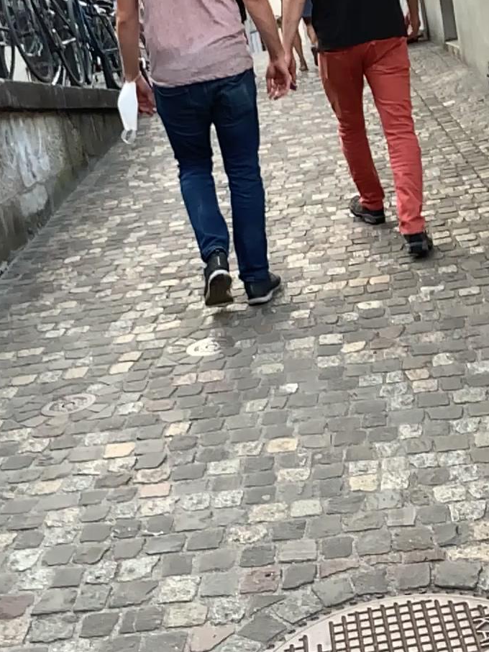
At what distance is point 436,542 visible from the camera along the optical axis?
2754 mm

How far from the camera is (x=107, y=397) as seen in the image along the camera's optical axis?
13.2 feet

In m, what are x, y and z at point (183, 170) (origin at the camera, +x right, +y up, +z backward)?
(-0.24, 0.62, -4.59)

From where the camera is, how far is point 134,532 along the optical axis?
121 inches

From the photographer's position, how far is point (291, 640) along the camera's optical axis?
2507mm

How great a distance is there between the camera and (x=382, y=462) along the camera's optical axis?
319 cm

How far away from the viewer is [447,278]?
14.9 ft

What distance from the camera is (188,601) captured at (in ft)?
8.90

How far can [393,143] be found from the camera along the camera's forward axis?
485 cm

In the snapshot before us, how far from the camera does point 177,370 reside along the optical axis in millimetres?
4134
